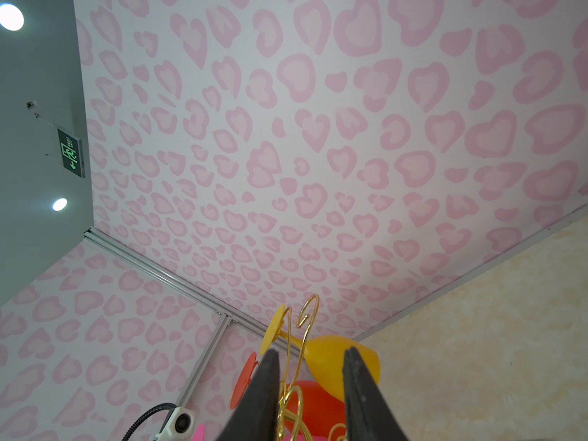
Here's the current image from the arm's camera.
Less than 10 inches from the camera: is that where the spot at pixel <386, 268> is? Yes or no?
no
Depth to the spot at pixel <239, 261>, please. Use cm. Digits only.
79.3
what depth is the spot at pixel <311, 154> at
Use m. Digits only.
0.509
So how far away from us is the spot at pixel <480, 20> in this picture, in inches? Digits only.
12.4
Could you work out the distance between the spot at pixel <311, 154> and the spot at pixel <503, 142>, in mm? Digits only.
330
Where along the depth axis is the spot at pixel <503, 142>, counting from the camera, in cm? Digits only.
38.1
